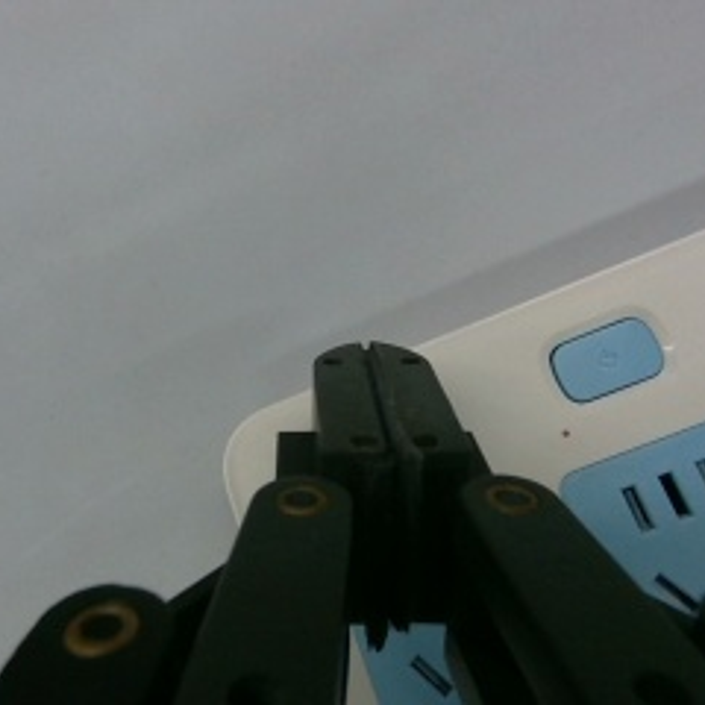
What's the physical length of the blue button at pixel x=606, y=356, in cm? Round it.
2 cm
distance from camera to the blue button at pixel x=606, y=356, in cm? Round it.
11 cm
